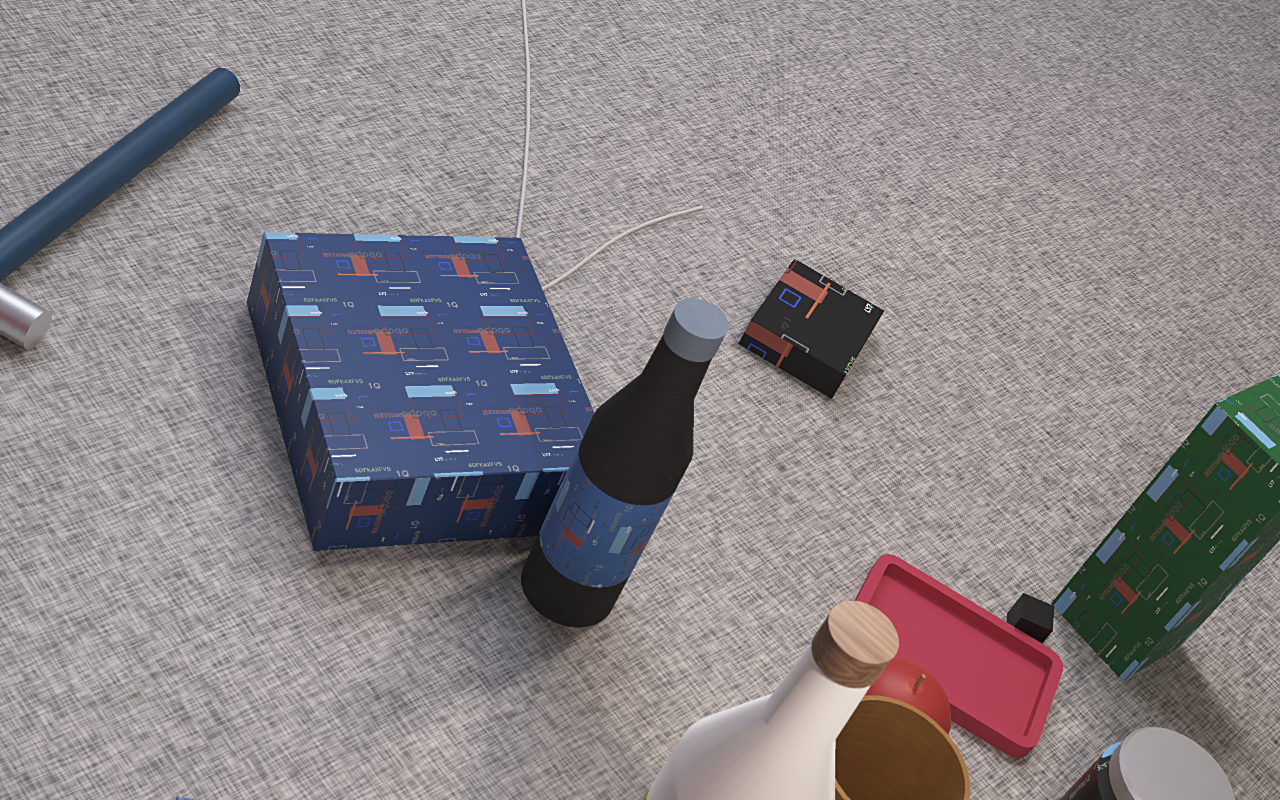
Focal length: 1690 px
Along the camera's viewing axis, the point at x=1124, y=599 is 43.8 inches out.
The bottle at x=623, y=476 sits 36.0 inches from the camera.
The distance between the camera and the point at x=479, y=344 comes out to 41.5 inches.
